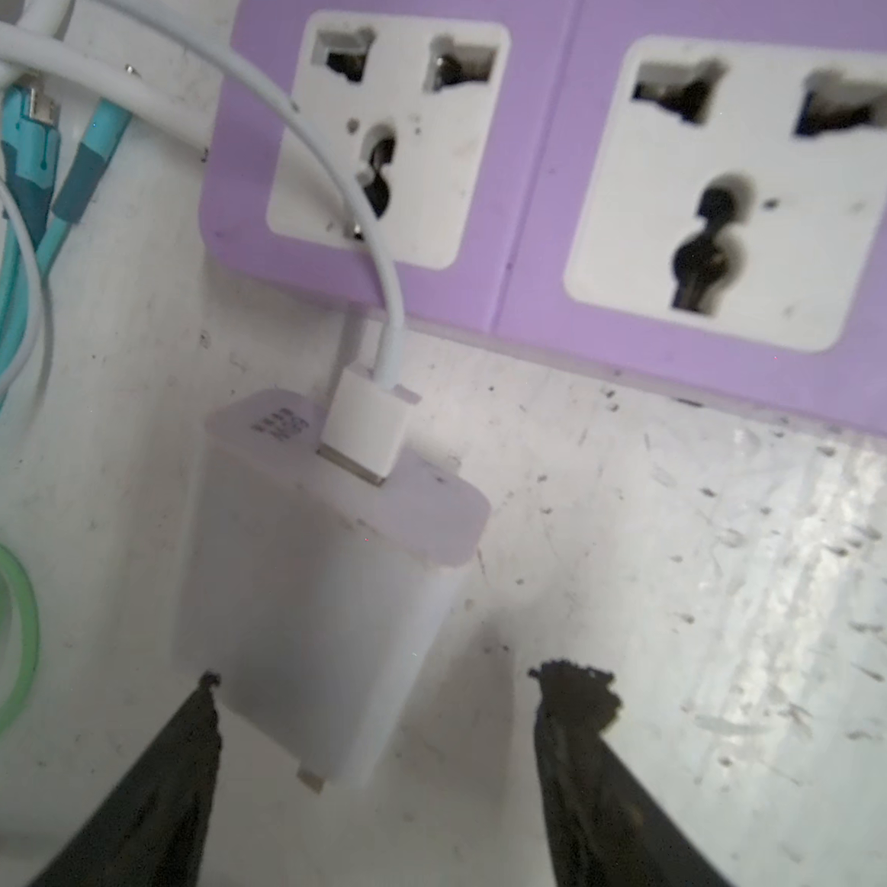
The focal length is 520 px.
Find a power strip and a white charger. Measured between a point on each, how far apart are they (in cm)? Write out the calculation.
Power strip: pixel (768, 195), depth ≈ 6.6 cm
White charger: pixel (331, 560), depth ≈ 8.0 cm
Gap in the image plane ≈ 7.5 cm
Depth gap = 8.0 − 6.6 = 1.4 cm
Total distance = √(gap in the image plane² + depth gap²) = √(7.5² + 1.4²) = 7.6 cm
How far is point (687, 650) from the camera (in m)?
0.10
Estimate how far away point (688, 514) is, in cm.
9.7
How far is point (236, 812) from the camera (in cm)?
13.3
